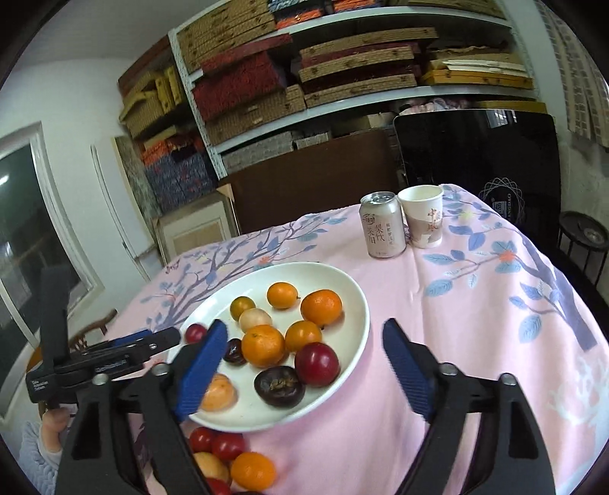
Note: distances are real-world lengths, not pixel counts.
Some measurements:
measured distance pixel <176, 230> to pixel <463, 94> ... 1786 mm
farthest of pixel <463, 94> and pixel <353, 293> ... Pixel <463, 94>
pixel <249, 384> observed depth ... 222 mm
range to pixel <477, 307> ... 200 mm
